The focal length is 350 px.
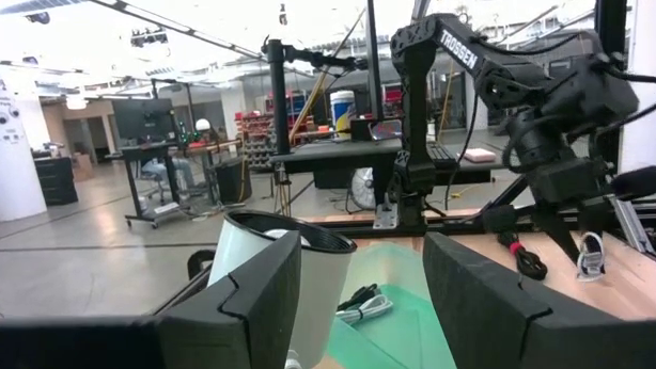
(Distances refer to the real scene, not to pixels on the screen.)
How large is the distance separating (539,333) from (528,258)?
0.577 meters

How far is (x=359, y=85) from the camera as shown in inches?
60.21

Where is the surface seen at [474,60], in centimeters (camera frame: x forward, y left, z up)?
(45.6, -19.5, 16.6)

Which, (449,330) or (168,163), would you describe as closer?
(449,330)

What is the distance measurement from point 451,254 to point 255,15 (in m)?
4.929

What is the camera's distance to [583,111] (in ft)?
1.166

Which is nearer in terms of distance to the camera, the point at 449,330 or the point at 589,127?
the point at 449,330

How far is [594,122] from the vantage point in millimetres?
355

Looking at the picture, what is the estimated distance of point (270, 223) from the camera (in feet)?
0.954

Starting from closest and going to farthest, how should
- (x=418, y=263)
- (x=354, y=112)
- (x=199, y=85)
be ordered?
(x=418, y=263) < (x=354, y=112) < (x=199, y=85)

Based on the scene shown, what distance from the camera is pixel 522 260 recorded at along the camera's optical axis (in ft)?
1.798

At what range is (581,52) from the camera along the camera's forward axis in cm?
35.5

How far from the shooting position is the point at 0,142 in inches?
149.11

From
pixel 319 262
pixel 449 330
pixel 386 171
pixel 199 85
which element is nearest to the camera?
pixel 449 330

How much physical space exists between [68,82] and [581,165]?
5.800 m

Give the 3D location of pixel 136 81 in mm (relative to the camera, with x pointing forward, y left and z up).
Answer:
(4759, 2637, 1418)

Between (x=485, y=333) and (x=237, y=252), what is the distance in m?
0.186

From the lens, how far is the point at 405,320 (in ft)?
1.264

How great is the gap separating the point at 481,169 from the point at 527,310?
105.9 centimetres

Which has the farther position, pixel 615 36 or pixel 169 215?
pixel 169 215

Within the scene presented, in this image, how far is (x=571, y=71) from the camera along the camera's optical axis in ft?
1.190

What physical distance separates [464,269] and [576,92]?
15.05 inches

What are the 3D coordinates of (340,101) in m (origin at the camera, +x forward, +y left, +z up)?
(1.521, -0.054, 0.363)
